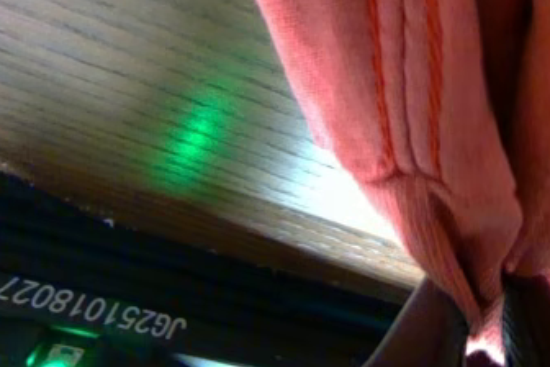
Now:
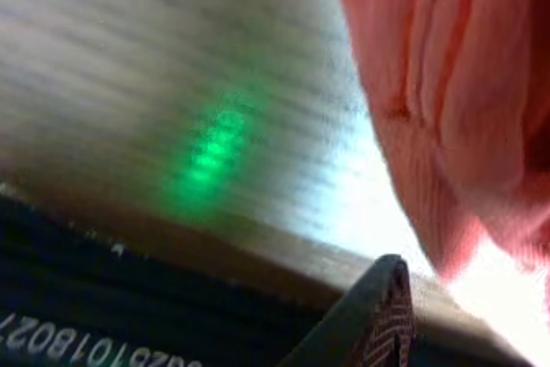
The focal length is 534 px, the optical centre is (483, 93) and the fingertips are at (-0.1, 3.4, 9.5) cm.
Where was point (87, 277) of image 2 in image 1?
[81, 246]
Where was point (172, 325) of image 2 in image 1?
[158, 288]
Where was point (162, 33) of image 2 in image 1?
[146, 23]
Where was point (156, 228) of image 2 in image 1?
[143, 199]
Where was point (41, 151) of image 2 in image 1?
[41, 130]
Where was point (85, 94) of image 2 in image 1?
[81, 76]
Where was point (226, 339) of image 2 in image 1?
[209, 301]
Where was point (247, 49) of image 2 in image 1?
[217, 36]
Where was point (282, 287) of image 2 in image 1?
[257, 254]
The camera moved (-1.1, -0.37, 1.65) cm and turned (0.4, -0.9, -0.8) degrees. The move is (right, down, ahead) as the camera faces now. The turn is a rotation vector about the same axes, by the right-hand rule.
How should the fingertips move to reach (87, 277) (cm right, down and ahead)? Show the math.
Same point in image 1: (81, 246)
Lens distortion: small
Without the rotation = (81, 246) rotated by (-0.4, 0.9, 0.8) degrees = (91, 243)
Parallax in y = 243 − 277 = -34 px
Pixels from centre = 243 − 93 = 150 px
Depth = (focal length × move down − pixels from centre × move ahead) ÷ parallax = (534 × (-0.37) − 150 × 1.65) ÷ (-34) = (-197.58 − 247.5) ÷ (-34) = -445.08 ÷ (-34) = 13.1 cm
Right of the camera ≈ -9.9 cm
Down from the camera ≈ 4.6 cm
From the fingertips = (right, down, depth) − fingertips = (-9.9, 4.6, 13.1) − (-0.1, 3.4, 9.5) = (-9.8, 1.2, 3.6) cm
Would closing now pinch that exact spot? no
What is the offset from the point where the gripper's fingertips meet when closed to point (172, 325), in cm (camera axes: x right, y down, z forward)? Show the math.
Same point in image 1: (158, 288)
Lens distortion: small
Without the rotation = (158, 288) rotated by (-0.4, 0.9, 0.8) degrees = (166, 286)
Parallax in y = 286 − 325 = -39 px
Pixels from centre = 286 − 93 = 193 px
Depth = (focal length × move down − pixels from centre × move ahead) ÷ parallax = (534 × (-0.37) − 193 × 1.65) ÷ (-39) = (-197.58 − 318.45) ÷ (-39) = -516.03 ÷ (-39) = 13.2 cm
Right of the camera = (x − centre x) × depth ÷ focal length = (172 − 483) × 13.2 ÷ 534 = -7.7 cm
Down from the camera = (y − centre y) × depth ÷ focal length = (325 − 93) × 13.2 ÷ 534 = 5.7 cm
From the fingertips = (right, down, depth) − fingertips = (-7.7, 5.7, 13.2) − (-0.1, 3.4, 9.5) = (-7.6, 2.3, 3.7) cm
Would closing now pinch that exact spot? no
